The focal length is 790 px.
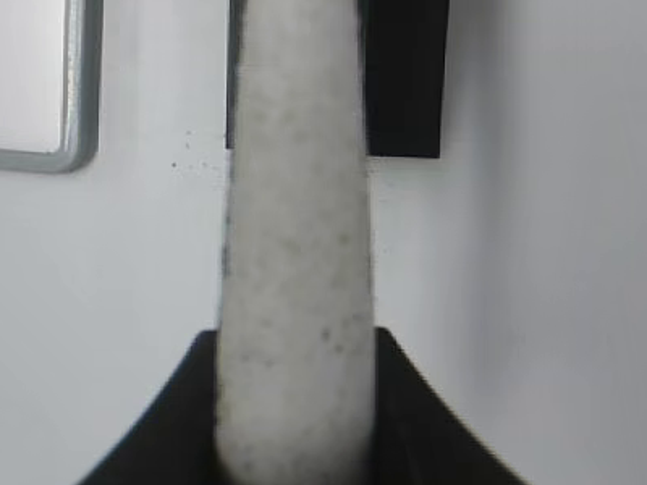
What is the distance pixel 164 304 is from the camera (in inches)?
12.20

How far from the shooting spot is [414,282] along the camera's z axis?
30.5 centimetres

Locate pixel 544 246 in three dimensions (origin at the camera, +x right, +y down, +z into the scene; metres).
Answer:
(0.083, 0.001, 0.301)

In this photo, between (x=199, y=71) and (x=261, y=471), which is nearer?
(x=261, y=471)

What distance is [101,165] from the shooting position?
30.2 centimetres

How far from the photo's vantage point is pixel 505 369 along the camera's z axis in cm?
30.9

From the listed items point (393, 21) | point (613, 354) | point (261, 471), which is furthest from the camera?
point (613, 354)

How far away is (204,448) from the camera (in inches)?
3.40

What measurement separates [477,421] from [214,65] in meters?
0.170

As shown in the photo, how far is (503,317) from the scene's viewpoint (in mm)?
306

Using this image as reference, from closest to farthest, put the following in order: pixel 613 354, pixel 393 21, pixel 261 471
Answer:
pixel 261 471 < pixel 393 21 < pixel 613 354

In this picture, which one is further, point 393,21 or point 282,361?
point 393,21

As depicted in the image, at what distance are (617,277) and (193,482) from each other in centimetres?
25.5

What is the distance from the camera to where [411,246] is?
11.92 inches

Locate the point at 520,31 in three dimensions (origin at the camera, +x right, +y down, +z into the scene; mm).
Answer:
(71, -76, 288)

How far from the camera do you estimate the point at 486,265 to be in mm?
303

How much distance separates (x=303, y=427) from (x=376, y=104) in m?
0.218

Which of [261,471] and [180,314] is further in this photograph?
[180,314]

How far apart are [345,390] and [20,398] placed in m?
0.268

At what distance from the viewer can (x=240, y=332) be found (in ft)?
0.282

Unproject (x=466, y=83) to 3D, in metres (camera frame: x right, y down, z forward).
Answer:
(0.053, -0.059, 0.292)

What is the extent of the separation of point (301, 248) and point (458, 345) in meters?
0.233

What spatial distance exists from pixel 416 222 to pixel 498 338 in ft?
0.181
